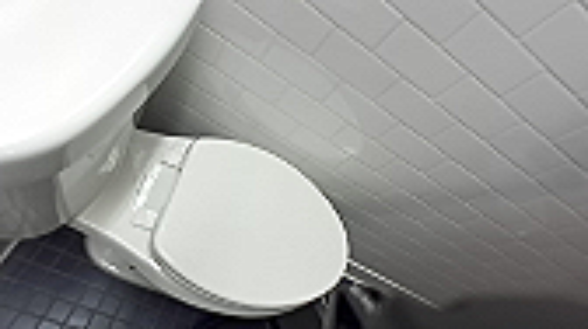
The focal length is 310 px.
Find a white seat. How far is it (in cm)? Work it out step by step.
Pixel: (250, 243)
Endpoints: (174, 196), (340, 270)
Size in pixels = sqrt((340 - 174)^2 + (270 - 196)^2) = 182 px
Physical size ≈ 39.7 cm
Depth = focal length * physical size / size in pixels = 310 * 39.7 / 182 = 67.6 cm
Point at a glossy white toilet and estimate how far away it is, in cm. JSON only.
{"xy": [208, 225], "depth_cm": 60.4}
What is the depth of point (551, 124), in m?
0.565
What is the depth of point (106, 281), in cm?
90.0
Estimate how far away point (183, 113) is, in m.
0.778
